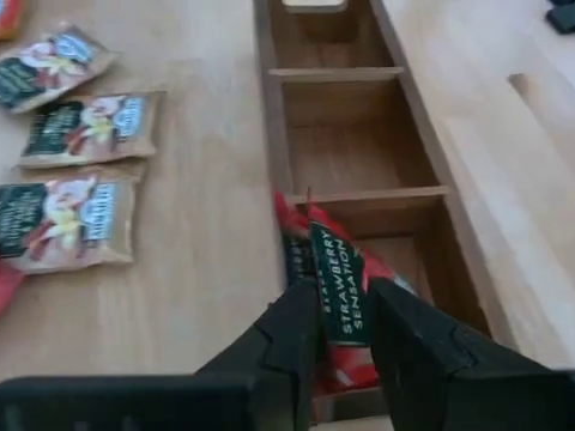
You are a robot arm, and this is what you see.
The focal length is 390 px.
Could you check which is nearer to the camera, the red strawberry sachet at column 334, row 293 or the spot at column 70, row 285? the red strawberry sachet at column 334, row 293
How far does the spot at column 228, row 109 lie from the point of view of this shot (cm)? 24.7 centimetres
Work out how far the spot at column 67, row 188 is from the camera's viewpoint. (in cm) 20.3 centimetres
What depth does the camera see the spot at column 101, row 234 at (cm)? 19.3 centimetres
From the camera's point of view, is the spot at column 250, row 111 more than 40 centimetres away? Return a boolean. false
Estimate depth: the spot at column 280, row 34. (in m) 0.244 metres
